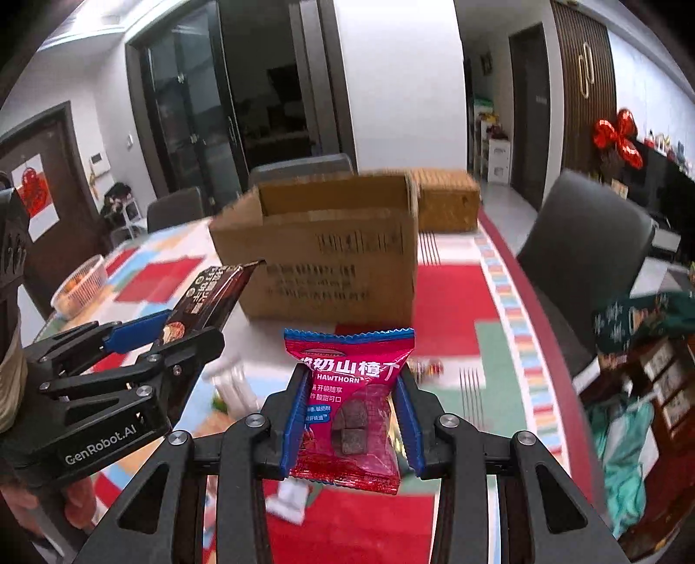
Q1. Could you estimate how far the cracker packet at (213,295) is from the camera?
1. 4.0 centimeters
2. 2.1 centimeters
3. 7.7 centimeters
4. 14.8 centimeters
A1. 4

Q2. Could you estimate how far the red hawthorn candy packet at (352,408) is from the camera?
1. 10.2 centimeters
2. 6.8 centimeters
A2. 1

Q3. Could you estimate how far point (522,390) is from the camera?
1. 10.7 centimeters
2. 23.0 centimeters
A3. 2

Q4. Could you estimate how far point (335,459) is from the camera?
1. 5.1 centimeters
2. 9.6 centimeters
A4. 2

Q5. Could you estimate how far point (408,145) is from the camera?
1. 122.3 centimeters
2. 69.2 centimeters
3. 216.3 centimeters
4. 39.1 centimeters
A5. 1

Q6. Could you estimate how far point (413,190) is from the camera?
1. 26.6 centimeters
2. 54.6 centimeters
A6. 1

